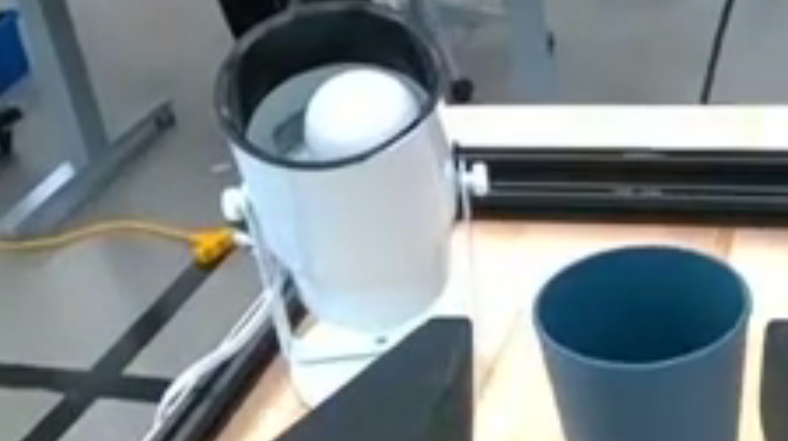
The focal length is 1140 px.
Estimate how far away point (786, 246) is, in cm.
68.8
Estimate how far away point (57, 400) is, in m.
2.059
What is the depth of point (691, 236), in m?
0.715
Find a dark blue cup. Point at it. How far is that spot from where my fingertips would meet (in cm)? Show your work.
Where the fingertips would meet: pixel (625, 379), depth ~ 11.0 cm
Dark blue cup: pixel (646, 309), depth ~ 48.1 cm
Forward = object depth - fingertip depth = 48.1 - 11.0 = 37.1 cm
Right of the fingertips ~ 4.3 cm
Down from the fingertips ~ 3.5 cm
Straight-line distance = sqrt(forward**2 + right**2 + down**2) = sqrt(37.1**2 + 4.3**2 + 3.5**2) = 37.5 cm
